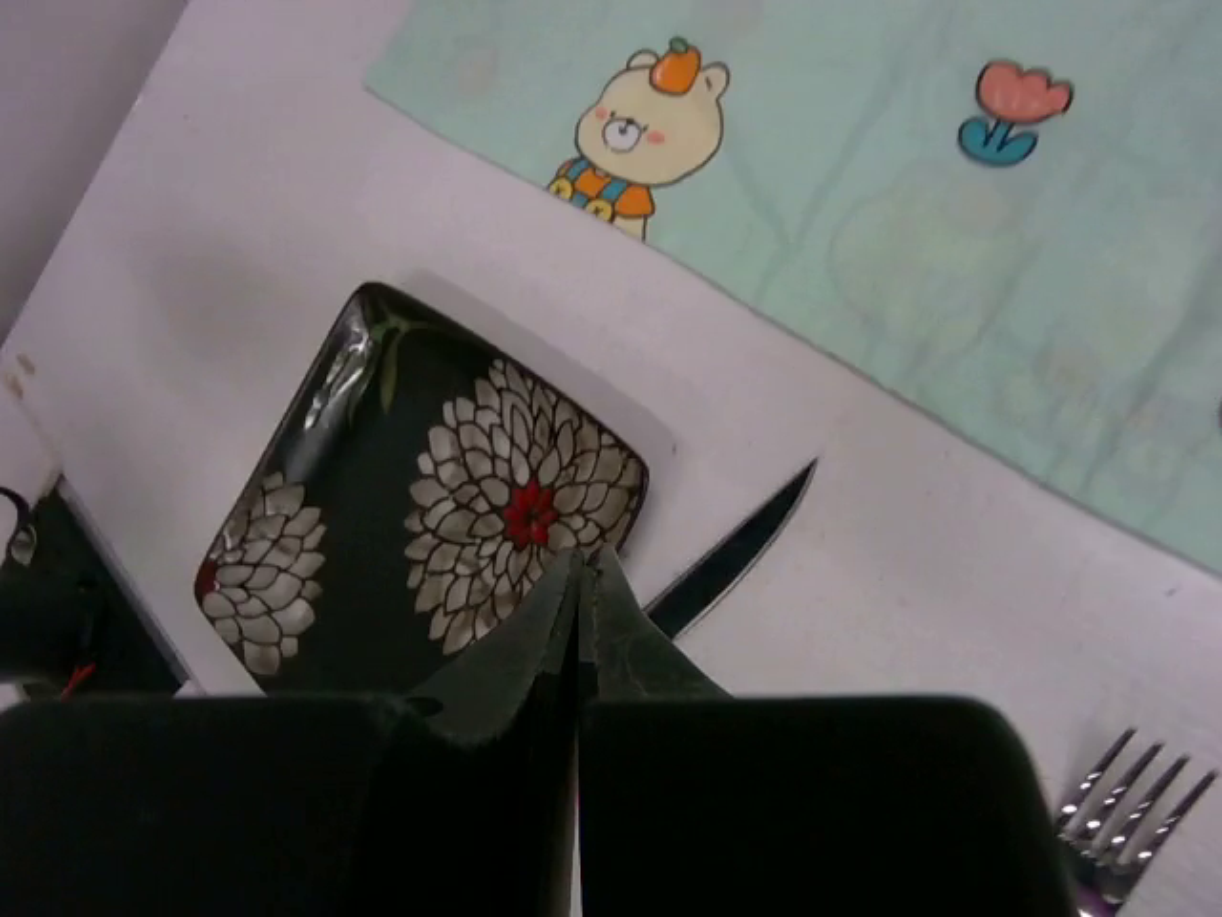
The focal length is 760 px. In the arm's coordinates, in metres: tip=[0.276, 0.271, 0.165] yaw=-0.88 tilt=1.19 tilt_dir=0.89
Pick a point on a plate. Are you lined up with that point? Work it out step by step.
Plate: at (421, 526)
Where the gripper would land, going straight down: (778, 610)
Offset right in the image ≈ -0.159 m
Offset up in the image ≈ 0.045 m
Image right, in the arm's axes = (cos(yaw), sin(yaw)) = (cos(-0.88), sin(-0.88)) = (0.637, -0.771)
Image up, in the arm's axes = (-sin(yaw), cos(yaw)) = (0.771, 0.637)
Move = offset right × image right + offset up × image up = -0.159 × (0.637, -0.771) + 0.045 × (0.771, 0.637) = (-0.067, 0.151) m
New position = tip + move = (0.276, 0.271) + (-0.067, 0.151) = (0.209, 0.422) m
Distance to move = √((-0.067)² + 0.151²) = 0.165 m
Lined up (within 0.02 m)? 0.165 ≥ 0.02, so no
